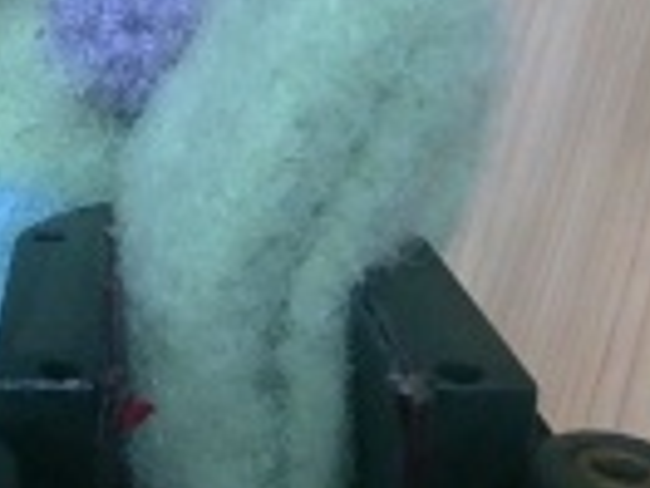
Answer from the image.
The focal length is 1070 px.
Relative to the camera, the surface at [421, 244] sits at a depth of 9.4 cm.
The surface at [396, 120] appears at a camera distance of 8.5 cm.
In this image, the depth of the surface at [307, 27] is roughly 8.3 cm.
